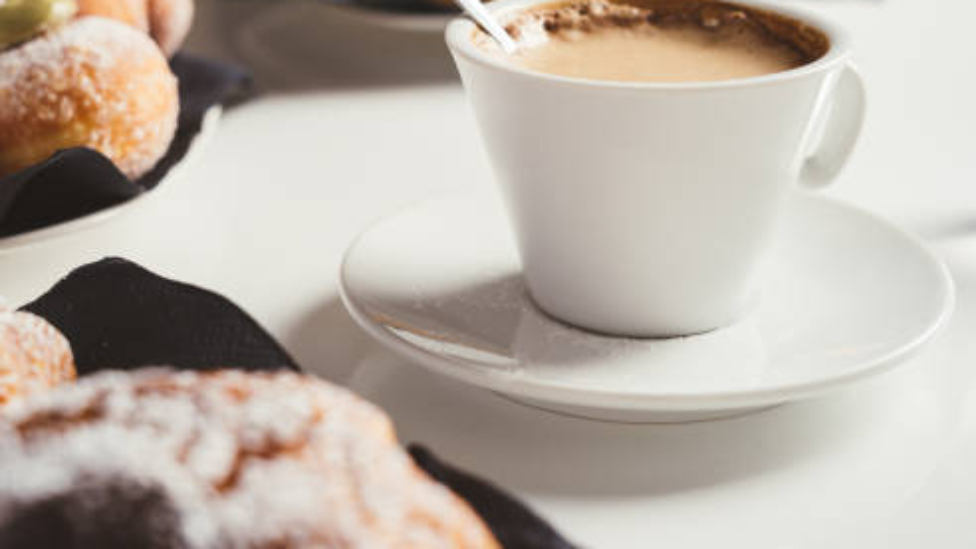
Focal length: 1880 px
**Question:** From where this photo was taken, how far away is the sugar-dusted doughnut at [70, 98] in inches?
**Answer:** 21.7 inches

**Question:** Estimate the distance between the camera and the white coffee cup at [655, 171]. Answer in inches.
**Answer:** 17.9 inches

